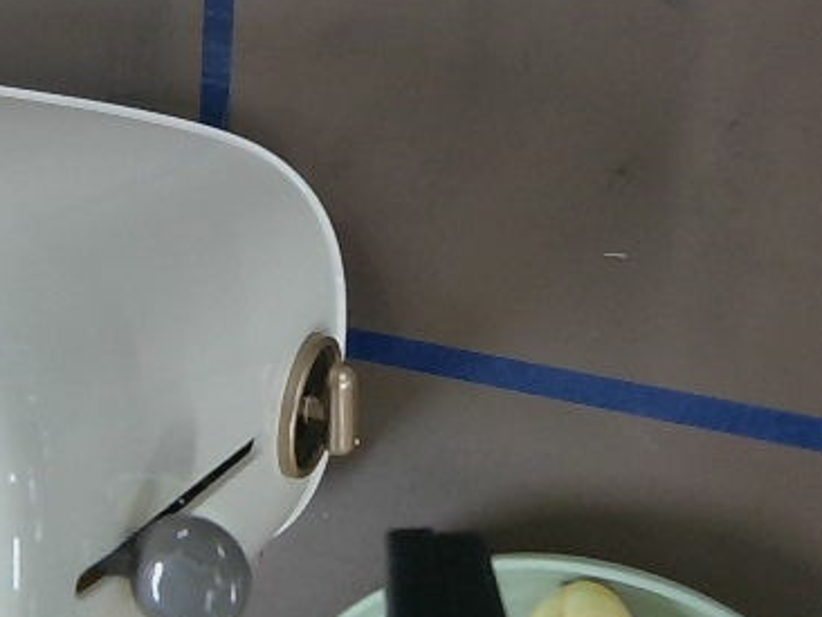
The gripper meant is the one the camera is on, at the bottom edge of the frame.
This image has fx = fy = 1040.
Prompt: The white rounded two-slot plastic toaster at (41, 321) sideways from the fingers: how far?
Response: 67 millimetres left

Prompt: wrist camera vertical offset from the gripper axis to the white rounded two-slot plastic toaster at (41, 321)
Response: 37 millimetres up

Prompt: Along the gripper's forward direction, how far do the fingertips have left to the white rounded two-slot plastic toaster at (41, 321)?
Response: 27 millimetres

